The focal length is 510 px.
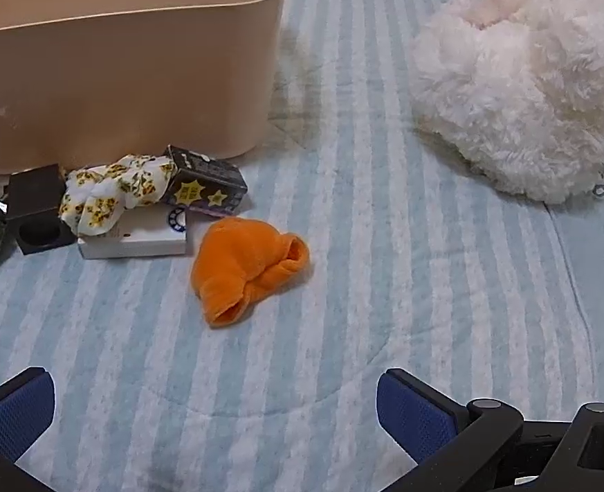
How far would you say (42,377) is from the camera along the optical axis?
11.3cm

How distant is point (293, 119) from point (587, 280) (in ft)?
0.766

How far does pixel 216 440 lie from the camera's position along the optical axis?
8.84 inches

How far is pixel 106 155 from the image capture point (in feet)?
0.978

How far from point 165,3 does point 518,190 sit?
323mm

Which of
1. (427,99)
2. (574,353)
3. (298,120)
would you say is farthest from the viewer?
(298,120)

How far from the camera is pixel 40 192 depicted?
0.856ft

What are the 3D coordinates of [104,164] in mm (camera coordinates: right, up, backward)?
(-122, 51, -303)

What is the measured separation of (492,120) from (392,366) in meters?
0.170

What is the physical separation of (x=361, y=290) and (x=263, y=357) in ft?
0.221

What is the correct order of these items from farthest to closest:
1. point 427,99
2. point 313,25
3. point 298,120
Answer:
point 313,25 > point 298,120 > point 427,99

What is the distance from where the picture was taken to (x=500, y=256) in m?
0.311

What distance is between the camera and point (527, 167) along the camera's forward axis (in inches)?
12.53

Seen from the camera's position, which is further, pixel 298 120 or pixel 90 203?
pixel 298 120

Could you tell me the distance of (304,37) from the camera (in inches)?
17.32

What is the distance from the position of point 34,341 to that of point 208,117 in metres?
0.159

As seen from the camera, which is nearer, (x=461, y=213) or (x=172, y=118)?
(x=172, y=118)

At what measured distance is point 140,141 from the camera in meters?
0.294

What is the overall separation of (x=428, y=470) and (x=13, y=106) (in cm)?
27.9

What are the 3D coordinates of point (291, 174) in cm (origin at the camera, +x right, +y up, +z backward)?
(-0.6, 4.6, -33.0)

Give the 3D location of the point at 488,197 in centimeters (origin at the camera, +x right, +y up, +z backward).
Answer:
(13.0, 3.3, -34.4)

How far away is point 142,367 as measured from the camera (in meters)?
0.240

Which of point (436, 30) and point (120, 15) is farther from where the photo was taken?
point (436, 30)
